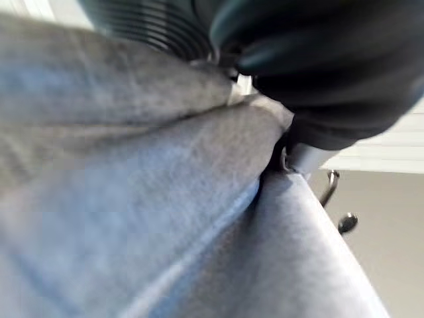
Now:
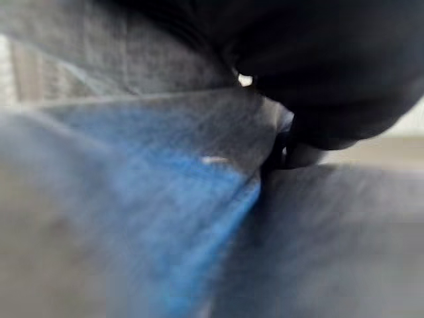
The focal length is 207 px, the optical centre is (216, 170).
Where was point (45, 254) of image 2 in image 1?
out of view
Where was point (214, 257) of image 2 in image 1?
out of view
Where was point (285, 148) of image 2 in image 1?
on the gripper
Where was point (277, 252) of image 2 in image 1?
out of view
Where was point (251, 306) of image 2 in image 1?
out of view
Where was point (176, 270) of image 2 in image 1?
out of view
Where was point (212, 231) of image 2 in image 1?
out of view
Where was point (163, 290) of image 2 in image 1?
out of view
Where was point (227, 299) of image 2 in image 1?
out of view
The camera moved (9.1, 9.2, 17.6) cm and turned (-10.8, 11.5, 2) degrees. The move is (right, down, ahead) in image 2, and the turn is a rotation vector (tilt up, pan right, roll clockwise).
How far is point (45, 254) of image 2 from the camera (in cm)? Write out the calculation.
Match in image 1: out of view, so can't triangulate
Estimated depth ≈ 4.5 cm
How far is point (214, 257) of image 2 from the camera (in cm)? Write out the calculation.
Match in image 1: out of view, so can't triangulate
Estimated depth ≈ 7.0 cm
